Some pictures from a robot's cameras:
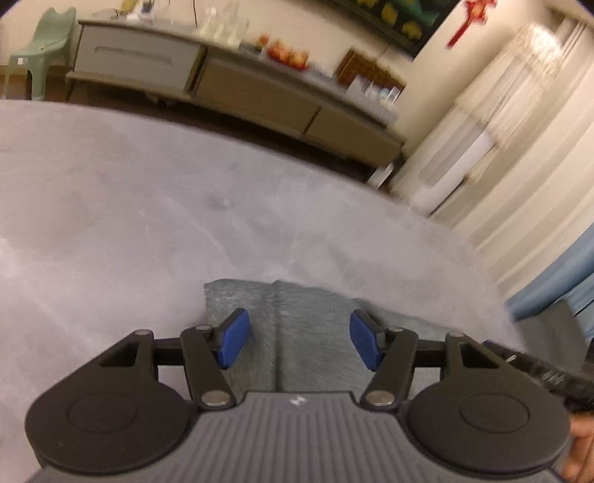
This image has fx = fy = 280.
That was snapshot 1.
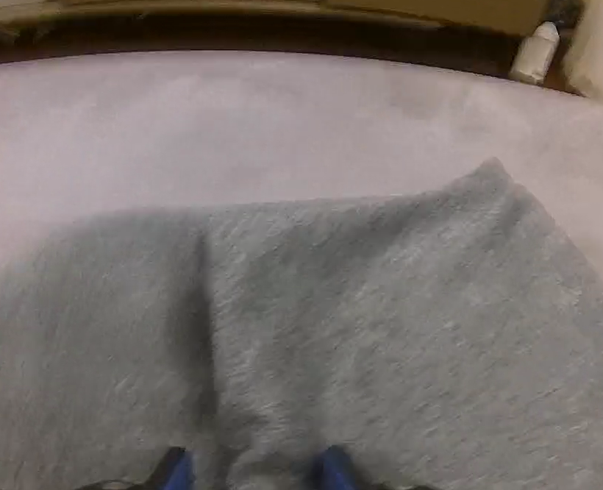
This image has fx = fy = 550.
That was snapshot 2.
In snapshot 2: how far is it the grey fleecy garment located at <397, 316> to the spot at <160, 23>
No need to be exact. 130cm
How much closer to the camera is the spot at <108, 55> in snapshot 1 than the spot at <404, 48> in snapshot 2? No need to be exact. 59cm
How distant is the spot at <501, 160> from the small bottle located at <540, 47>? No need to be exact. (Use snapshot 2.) 128cm
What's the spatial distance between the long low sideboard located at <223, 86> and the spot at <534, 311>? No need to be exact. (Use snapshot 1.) 199cm
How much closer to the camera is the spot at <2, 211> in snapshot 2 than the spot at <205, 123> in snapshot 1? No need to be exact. 96cm
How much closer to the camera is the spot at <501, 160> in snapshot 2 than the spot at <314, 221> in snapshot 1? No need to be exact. 6cm
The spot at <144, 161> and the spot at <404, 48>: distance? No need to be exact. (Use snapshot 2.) 121cm
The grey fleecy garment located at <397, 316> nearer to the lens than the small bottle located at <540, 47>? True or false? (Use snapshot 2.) true
